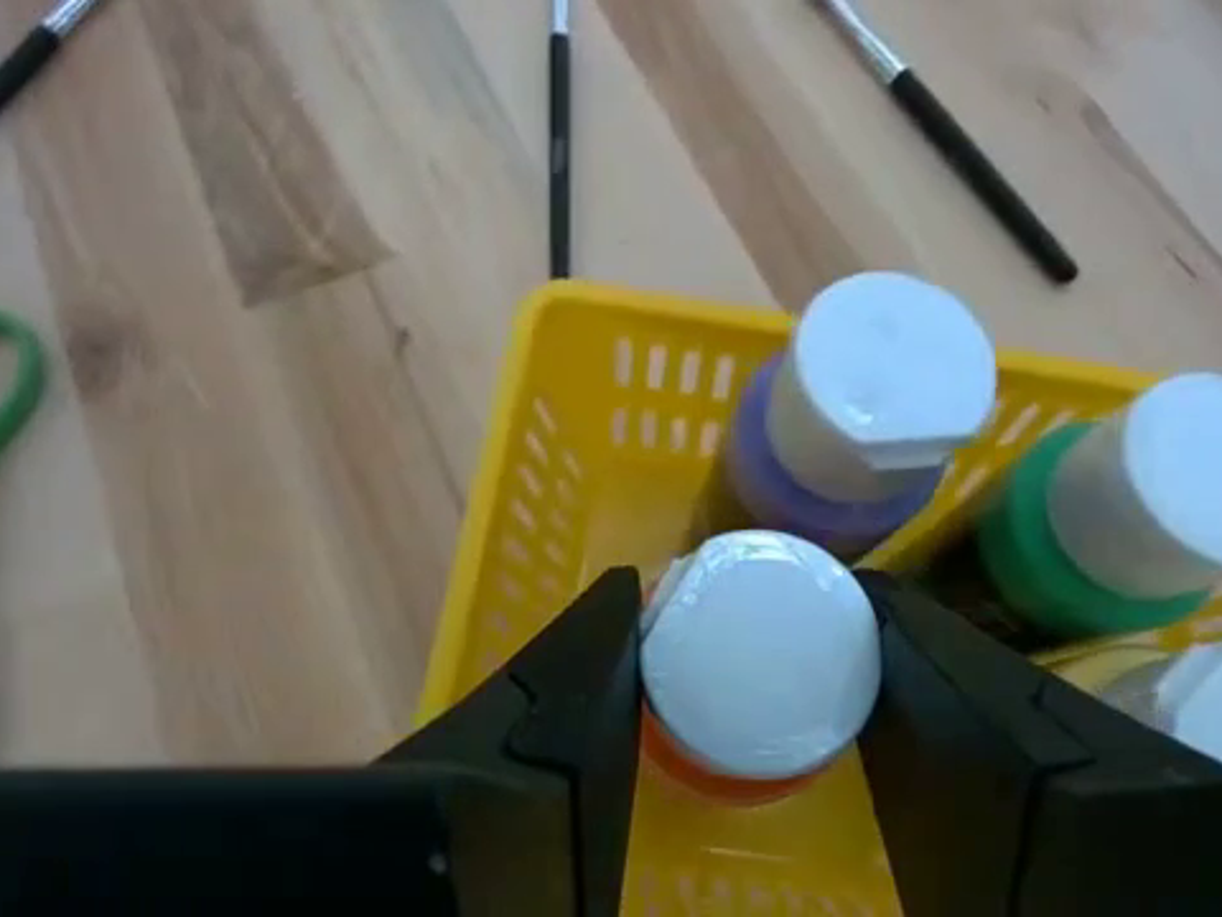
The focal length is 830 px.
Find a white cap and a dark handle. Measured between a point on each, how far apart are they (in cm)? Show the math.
White cap: at (757, 625), depth ≈ 8.8 cm
Dark handle: at (920, 105), depth ≈ 25.2 cm
Gap in the image plane ≈ 14.3 cm
Depth gap = 25.2 - 8.8 = 16.4 cm
Straight-line distance = sqrt(gap in the image plane^2 + depth gap^2) = sqrt(14.3^2 + 16.4^2) = 21.8 cm
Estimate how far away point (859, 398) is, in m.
0.104
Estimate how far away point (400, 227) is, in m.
0.228
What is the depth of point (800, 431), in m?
0.109
